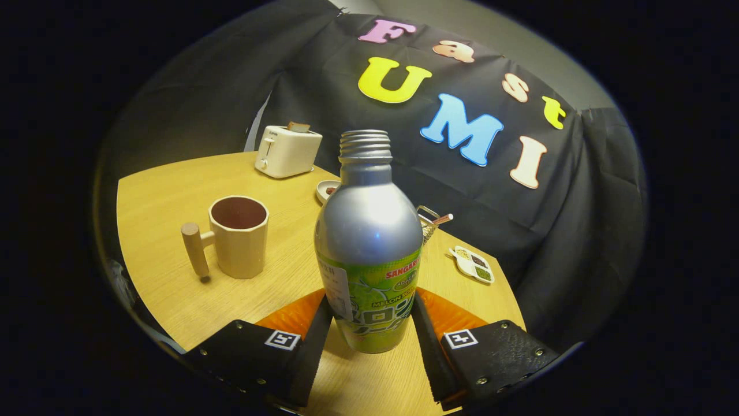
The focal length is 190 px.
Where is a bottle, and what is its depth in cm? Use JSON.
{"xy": [369, 243], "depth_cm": 8.2}
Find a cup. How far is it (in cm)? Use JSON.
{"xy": [238, 236], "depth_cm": 17.0}
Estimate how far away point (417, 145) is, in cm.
72.4
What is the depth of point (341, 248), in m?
0.08
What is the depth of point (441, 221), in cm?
39.8
